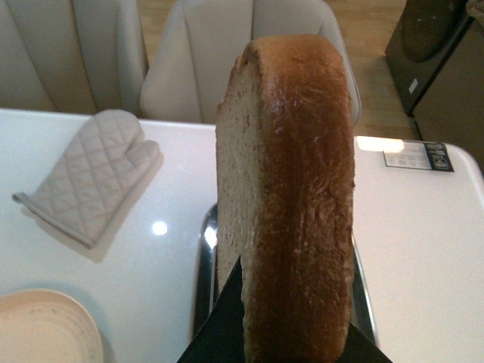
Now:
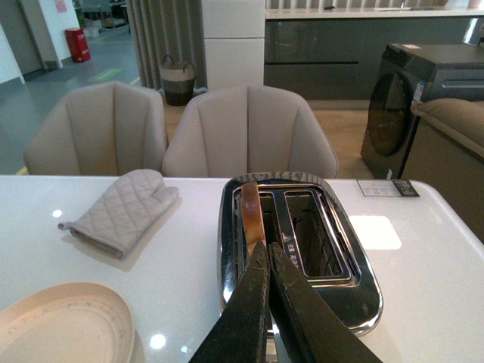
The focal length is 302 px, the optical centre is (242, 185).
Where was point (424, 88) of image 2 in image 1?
out of view
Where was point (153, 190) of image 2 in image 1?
[127, 146]
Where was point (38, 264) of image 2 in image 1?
out of view
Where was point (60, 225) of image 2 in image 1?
[14, 197]
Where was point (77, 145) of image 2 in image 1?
[33, 55]
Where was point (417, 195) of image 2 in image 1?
[451, 169]
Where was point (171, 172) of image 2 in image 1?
[151, 111]
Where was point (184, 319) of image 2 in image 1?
[161, 334]
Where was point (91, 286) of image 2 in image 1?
[54, 294]
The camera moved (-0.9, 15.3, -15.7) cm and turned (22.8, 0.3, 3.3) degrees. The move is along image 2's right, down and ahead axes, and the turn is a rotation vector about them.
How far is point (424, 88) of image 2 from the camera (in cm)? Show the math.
Match in image 1: out of view, so can't triangulate
Estimated depth ≈ 156.9 cm
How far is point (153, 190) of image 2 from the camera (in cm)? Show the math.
Match in image 1: (127, 146)
Lens distortion: small
Without the rotation = (127, 146) rotated by (-22.8, -0.3, -3.3) degrees = (123, 276)
Parallax in y = 276 - 190 = 86 px
Pixels from centre = 276 - 185 = 91 px
Depth = (focal length · move down - pixels from centre · move ahead) / parallax = (302 · 15.3 - 91 · (-15.7)) / 86 = (4620.6 - (-1428.7)) / 86 = 6049.3 / 86 = 70.3 cm
